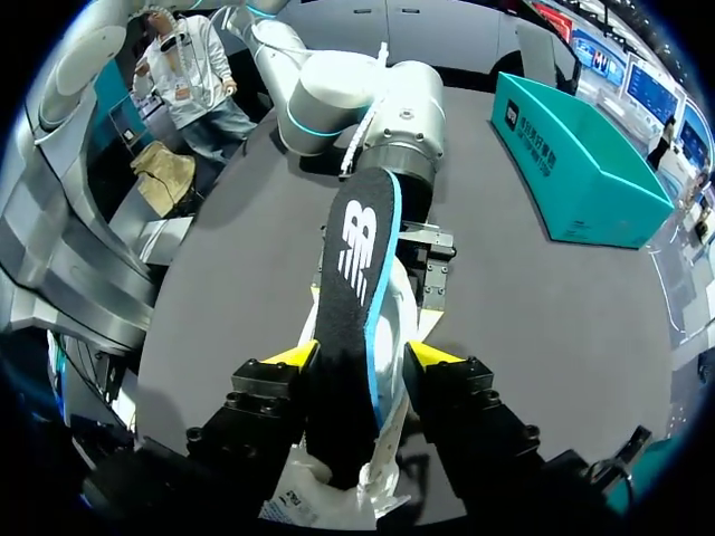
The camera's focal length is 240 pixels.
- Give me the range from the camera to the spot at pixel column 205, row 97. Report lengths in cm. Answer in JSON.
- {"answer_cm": 90.7}
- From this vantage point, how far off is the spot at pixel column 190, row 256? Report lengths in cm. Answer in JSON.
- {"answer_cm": 32.3}
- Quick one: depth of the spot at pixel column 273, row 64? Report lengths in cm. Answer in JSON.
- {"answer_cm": 27.4}
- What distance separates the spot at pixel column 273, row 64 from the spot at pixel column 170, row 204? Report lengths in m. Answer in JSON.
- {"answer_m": 1.453}
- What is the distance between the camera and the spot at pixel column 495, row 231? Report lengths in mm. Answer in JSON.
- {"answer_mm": 285}
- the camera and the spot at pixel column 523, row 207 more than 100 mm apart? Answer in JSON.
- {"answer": true}
